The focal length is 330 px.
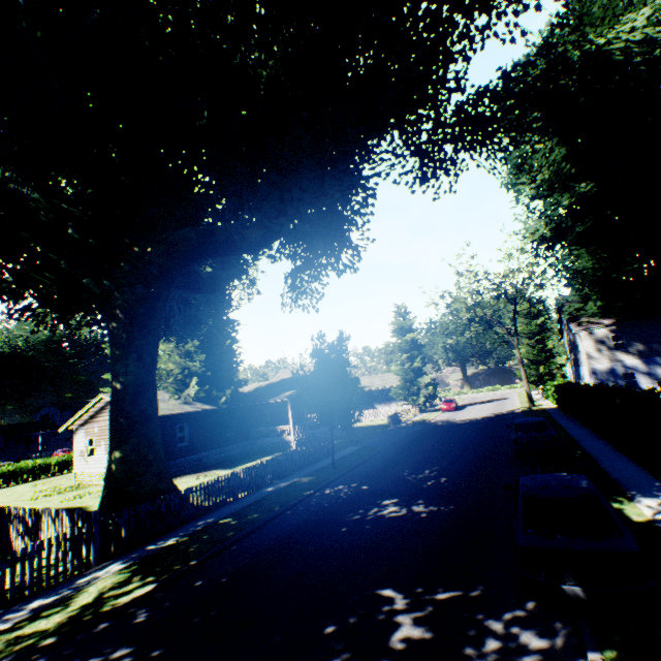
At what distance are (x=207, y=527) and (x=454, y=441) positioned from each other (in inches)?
640

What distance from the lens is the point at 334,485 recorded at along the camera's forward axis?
50.5 feet

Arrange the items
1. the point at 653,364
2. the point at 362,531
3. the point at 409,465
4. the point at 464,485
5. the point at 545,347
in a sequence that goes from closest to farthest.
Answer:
the point at 362,531, the point at 464,485, the point at 409,465, the point at 653,364, the point at 545,347

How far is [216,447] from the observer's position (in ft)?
91.8

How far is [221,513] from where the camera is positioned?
13.2 meters

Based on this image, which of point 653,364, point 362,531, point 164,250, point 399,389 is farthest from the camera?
point 399,389

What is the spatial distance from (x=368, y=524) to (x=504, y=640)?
18.3 ft

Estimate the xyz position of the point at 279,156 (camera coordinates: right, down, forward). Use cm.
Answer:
(-262, -894, 1697)

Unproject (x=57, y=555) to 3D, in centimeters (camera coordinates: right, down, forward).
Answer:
(-773, 636, 935)

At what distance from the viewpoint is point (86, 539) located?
32.9ft

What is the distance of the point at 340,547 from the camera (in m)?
9.02

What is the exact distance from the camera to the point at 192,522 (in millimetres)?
12711

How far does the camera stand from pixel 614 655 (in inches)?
177

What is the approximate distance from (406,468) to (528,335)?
42238 millimetres

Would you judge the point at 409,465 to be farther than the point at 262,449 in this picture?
No

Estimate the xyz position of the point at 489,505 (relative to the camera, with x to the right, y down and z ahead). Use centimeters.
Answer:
(504, 556, 1050)

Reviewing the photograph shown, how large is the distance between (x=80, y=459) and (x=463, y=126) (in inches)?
1403

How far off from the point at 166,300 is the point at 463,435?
69.7 feet

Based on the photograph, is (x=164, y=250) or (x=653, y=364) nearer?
(x=164, y=250)

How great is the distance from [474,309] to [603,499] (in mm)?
34205

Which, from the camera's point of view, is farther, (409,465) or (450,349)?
(450,349)

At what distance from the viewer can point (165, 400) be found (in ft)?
88.4

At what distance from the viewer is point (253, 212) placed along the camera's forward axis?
1530 centimetres
